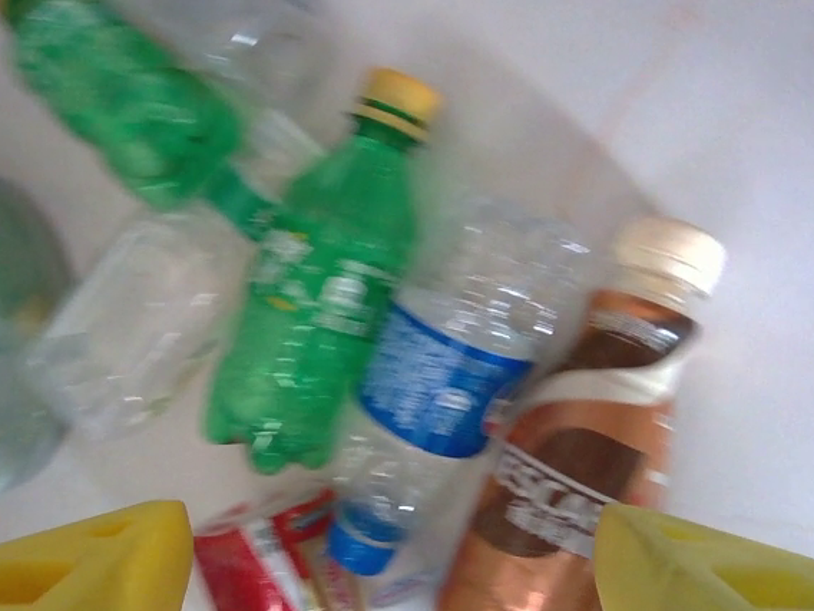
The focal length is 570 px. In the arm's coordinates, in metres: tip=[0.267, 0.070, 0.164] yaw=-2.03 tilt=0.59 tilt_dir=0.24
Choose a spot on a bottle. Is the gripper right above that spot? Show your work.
Bottle: pixel (583, 441)
Spot straight below the gripper: (516, 422)
Gap right in the picture ≈ 0.023 m
Gap up in the picture ≈ -0.003 m
Picture right, in the arm's axes = (cos(yaw), sin(yaw)) = (cos(-2.03), sin(-2.03)) = (-0.443, -0.896)
Picture up, in the arm's axes = (-sin(yaw), cos(yaw)) = (0.896, -0.443)
Move = gap right * picture right + gap up * picture up = 0.023 * (-0.443, -0.896) + (-0.003) * (0.896, -0.443) = (-0.013, -0.019) m
Target = tip + move = (0.267, 0.070) + (-0.013, -0.019) = (0.254, 0.051) m
Length of the move = sqrt((-0.013)^2 + (-0.019)^2) = 0.023 m
Lined up (within 0.02 m)? 0.023 >= 0.02, so no
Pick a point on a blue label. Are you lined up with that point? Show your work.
Blue label: pixel (432, 386)
Spot straight below the gripper: (516, 422)
Gap right in the picture ≈ -0.025 m
Gap up in the picture ≈ 0.012 m
Picture right, in the arm's axes = (cos(yaw), sin(yaw)) = (cos(-2.03), sin(-2.03)) = (-0.443, -0.896)
Picture up, in the arm's axes = (-sin(yaw), cos(yaw)) = (0.896, -0.443)
Move = gap right * picture right + gap up * picture up = -0.025 * (-0.443, -0.896) + 0.012 * (0.896, -0.443) = (0.022, 0.017) m
Target = tip + move = (0.267, 0.070) + (0.022, 0.017) = (0.289, 0.087) m
Length of the move = sqrt(0.022^2 + 0.017^2) = 0.028 m
Lined up (within 0.02 m)? 0.028 >= 0.02, so no
